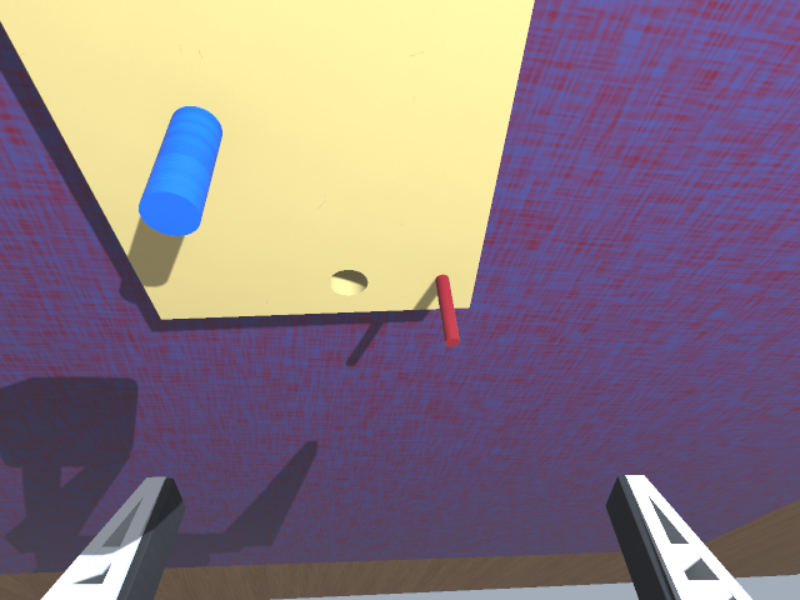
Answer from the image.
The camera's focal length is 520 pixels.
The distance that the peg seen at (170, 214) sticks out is 36 mm.
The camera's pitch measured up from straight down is 51°.
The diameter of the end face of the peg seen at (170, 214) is 14 mm.
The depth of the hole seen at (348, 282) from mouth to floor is 12 mm.
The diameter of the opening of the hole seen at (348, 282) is 15 mm.
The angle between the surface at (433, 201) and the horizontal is 0°.
